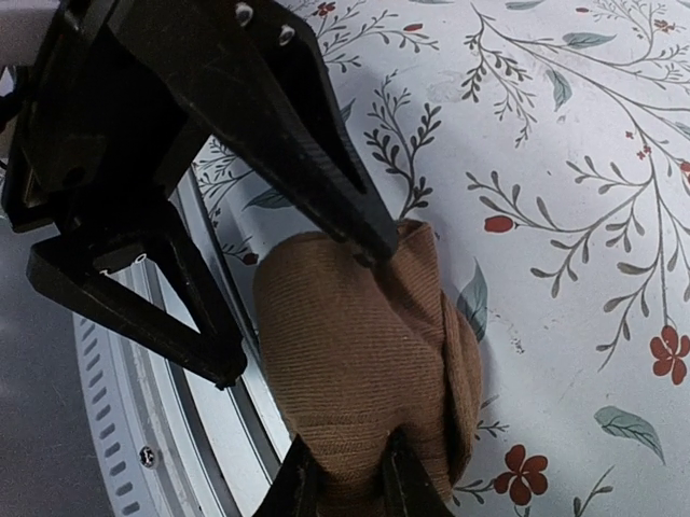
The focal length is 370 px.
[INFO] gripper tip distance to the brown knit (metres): 0.03
